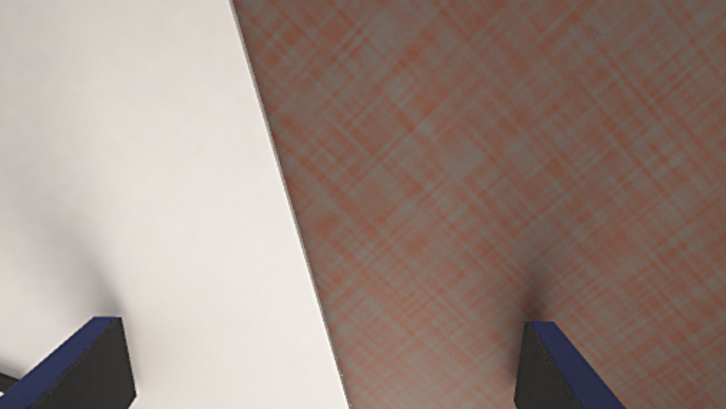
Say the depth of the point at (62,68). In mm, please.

91 mm

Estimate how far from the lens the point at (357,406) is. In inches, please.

4.6 in

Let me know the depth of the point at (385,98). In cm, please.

9.4 cm

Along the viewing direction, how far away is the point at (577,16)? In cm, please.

8.9 cm

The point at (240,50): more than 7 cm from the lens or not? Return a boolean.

true

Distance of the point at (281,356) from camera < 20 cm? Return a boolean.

true

